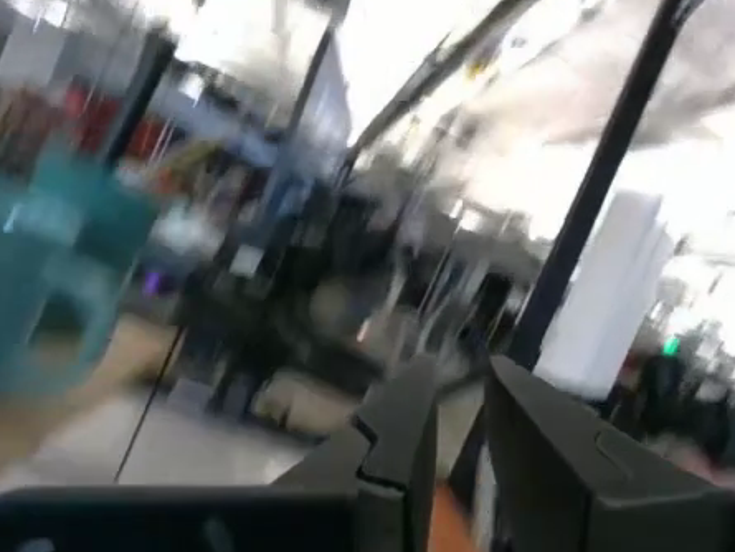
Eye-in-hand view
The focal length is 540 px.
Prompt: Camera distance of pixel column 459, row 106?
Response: ~367.1 cm

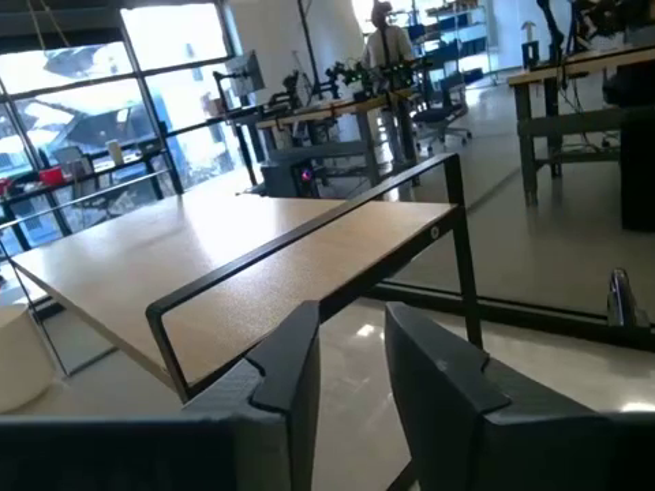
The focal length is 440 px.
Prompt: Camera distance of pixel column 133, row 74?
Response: ~407.5 cm

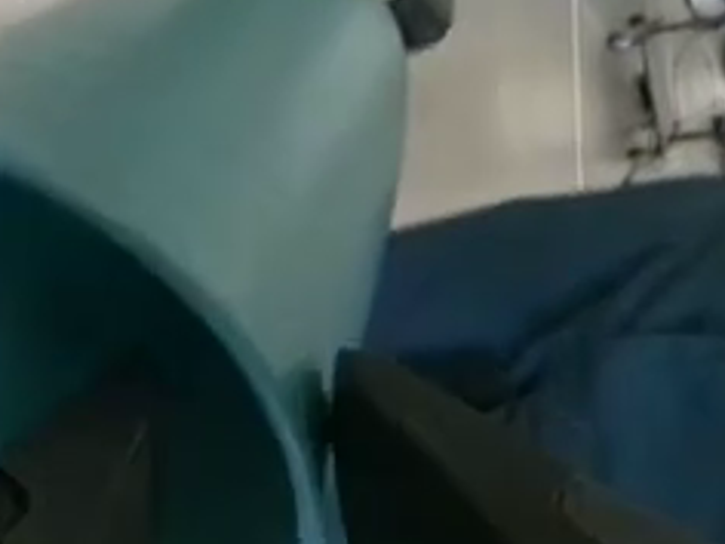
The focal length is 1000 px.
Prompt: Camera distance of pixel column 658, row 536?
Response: ~7.1 cm

